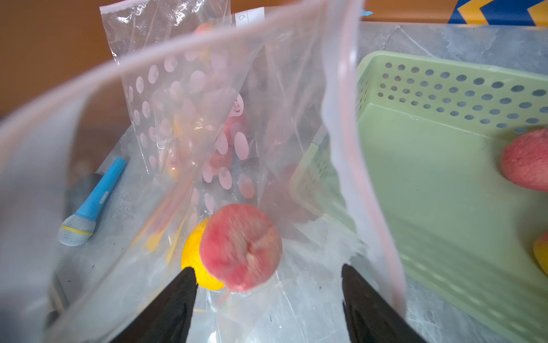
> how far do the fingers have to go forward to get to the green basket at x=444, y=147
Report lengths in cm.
17.2 cm
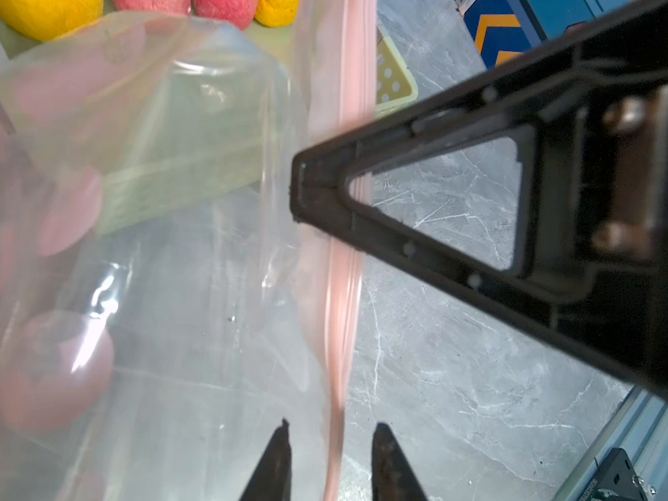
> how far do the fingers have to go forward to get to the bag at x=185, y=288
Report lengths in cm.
14.5 cm
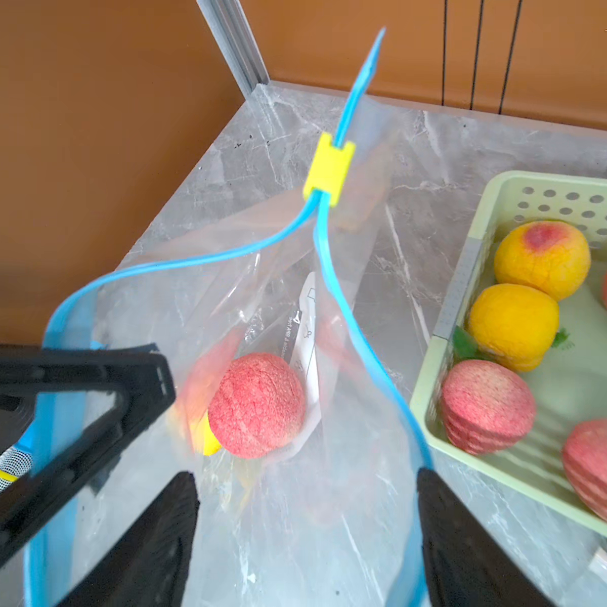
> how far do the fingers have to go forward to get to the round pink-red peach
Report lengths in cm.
12.0 cm
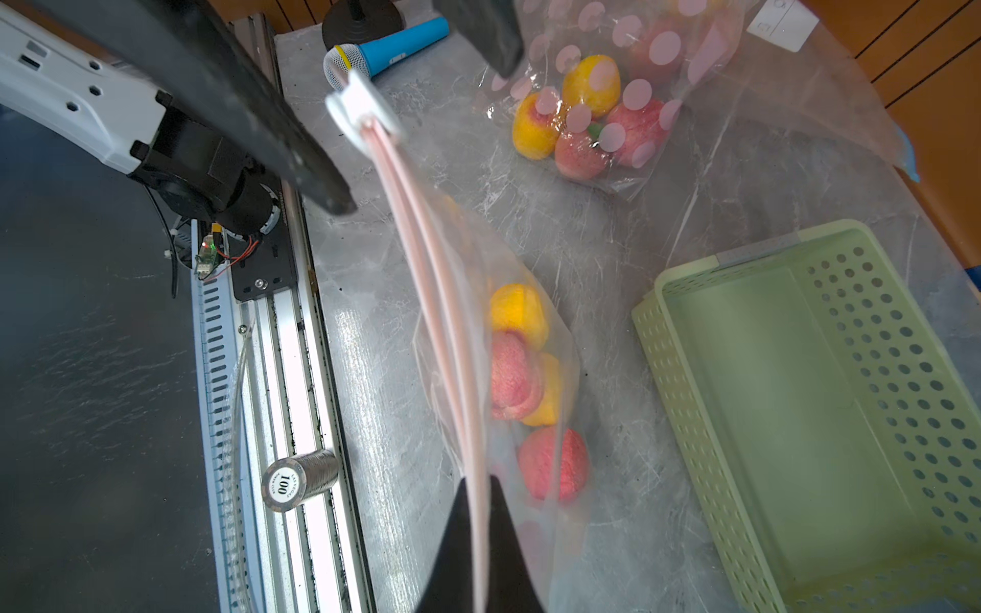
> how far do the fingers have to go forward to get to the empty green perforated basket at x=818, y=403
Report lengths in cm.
21.1 cm
